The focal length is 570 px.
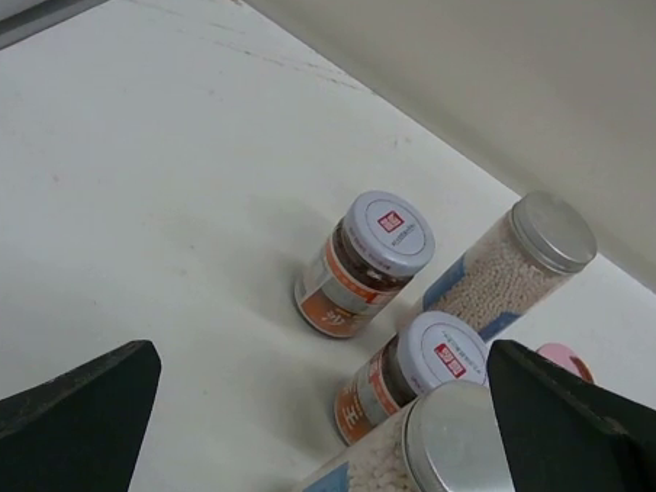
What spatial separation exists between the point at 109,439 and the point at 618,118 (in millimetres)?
625

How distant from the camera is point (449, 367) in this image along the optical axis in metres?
0.304

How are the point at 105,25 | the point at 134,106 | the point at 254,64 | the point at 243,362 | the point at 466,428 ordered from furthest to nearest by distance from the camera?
the point at 254,64 > the point at 105,25 > the point at 134,106 > the point at 243,362 > the point at 466,428

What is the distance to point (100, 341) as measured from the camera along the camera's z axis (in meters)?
0.327

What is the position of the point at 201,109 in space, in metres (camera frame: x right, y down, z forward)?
(-0.108, -0.116, 0.496)

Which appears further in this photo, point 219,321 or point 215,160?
point 215,160

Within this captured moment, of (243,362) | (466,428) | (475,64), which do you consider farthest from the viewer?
(475,64)

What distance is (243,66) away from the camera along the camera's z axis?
563 mm

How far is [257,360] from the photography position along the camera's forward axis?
36.5cm

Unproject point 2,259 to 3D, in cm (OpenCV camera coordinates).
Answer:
(-19.0, 0.8, 33.3)

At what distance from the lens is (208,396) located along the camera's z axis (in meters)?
0.335

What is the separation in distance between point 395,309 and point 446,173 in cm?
22.2

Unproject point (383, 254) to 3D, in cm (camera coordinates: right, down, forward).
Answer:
(3.3, 0.6, 33.8)

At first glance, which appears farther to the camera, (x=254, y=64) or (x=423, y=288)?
(x=254, y=64)

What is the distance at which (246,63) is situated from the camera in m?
0.570

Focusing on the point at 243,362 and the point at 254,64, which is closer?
the point at 243,362

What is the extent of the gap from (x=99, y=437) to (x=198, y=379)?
9.01 inches

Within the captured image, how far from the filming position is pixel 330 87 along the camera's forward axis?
61.3 cm

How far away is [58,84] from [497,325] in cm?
36.9

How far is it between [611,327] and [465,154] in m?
0.252

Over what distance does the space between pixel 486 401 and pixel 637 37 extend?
0.484m

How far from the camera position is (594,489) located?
0.083m

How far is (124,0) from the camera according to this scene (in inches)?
21.42
